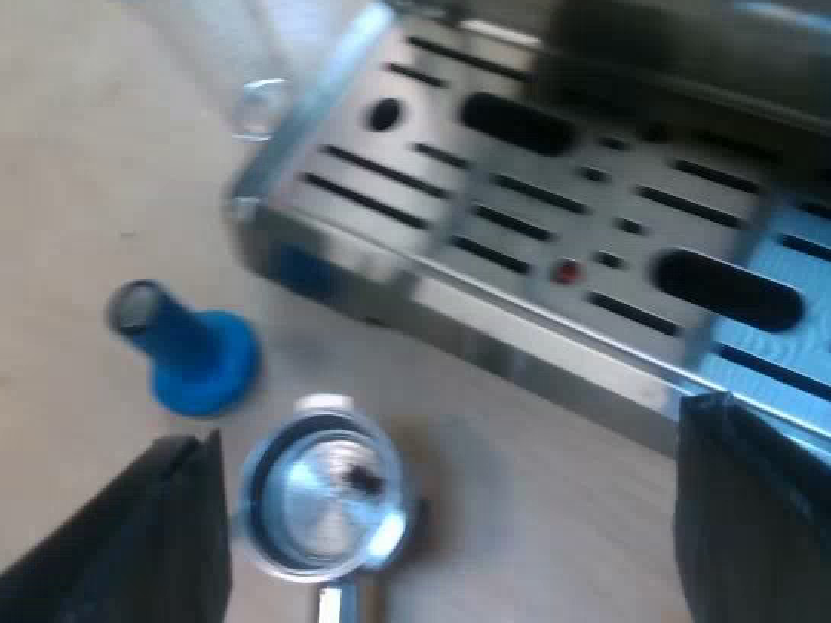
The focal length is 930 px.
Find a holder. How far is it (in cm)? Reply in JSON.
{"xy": [324, 508], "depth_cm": 34.3}
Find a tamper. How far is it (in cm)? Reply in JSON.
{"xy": [193, 355], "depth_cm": 39.9}
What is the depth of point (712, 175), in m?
0.35
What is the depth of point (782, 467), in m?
0.09
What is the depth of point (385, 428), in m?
0.40
